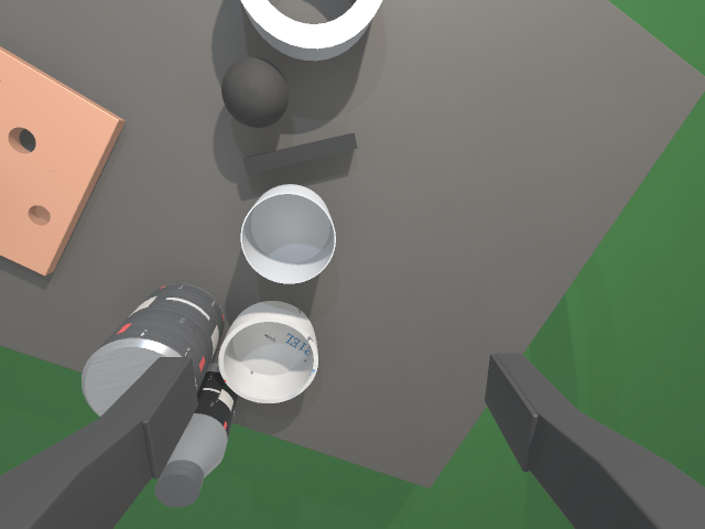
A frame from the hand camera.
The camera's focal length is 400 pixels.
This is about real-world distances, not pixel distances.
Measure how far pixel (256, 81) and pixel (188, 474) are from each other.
about 27.7 centimeters
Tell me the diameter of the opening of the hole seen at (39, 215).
about 1.6 centimeters
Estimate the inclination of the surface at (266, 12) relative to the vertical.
about 90°
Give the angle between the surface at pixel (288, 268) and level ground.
about 89°
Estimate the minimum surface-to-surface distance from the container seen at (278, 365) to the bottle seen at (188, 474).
about 0.8 centimeters
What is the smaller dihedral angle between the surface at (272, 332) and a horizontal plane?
about 0°
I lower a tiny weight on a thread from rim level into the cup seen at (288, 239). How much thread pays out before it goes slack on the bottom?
about 4.9 centimeters
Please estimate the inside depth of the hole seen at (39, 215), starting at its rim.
about 0.9 centimeters
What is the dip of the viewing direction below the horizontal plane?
about 71°
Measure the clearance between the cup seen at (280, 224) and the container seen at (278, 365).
about 3.8 centimeters
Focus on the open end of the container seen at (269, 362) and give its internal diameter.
about 7.8 centimeters
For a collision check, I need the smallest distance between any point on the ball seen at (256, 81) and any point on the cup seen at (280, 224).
about 4.7 centimeters
